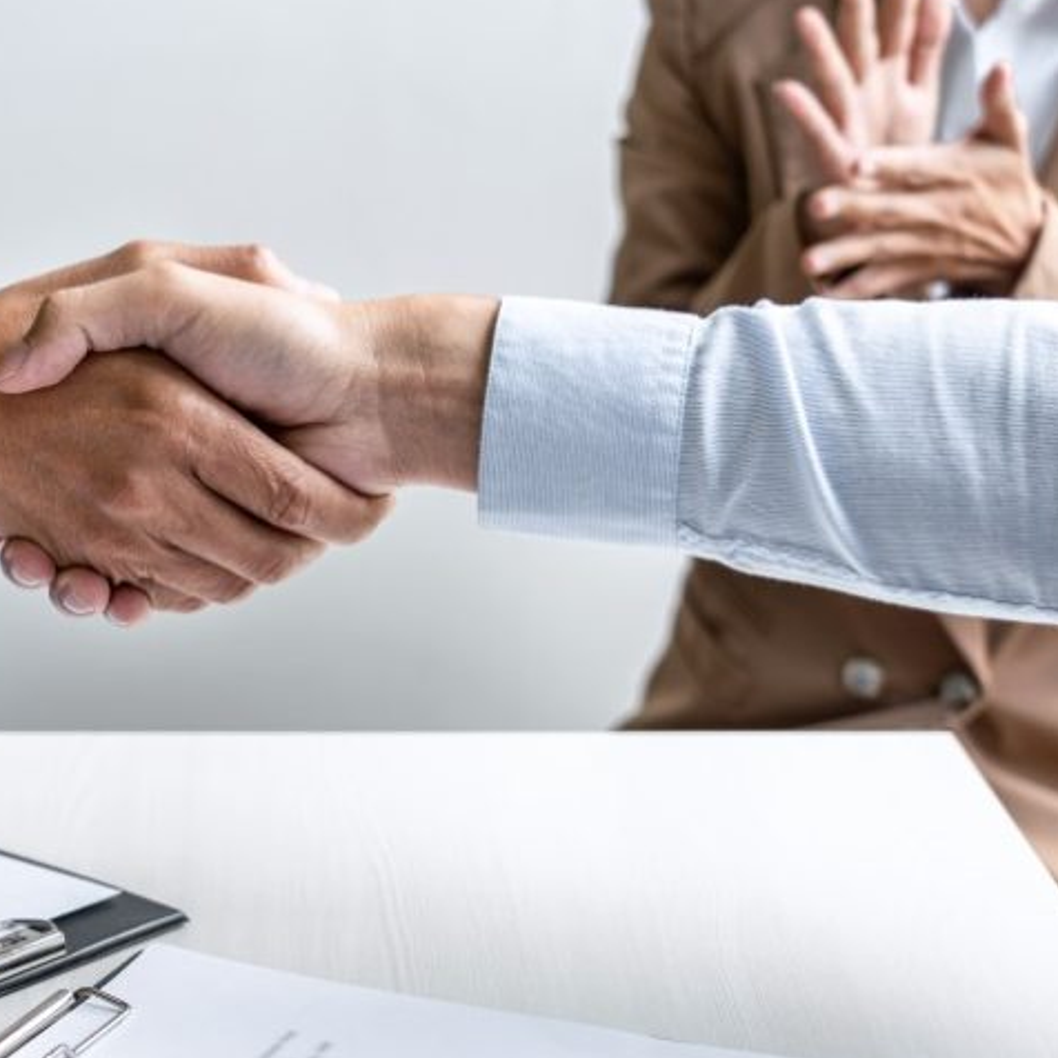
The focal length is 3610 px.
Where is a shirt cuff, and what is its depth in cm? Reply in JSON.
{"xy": [583, 421], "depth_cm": 136.3}
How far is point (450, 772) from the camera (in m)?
1.426
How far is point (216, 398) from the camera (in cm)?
148.9
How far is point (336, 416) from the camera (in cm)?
146.4
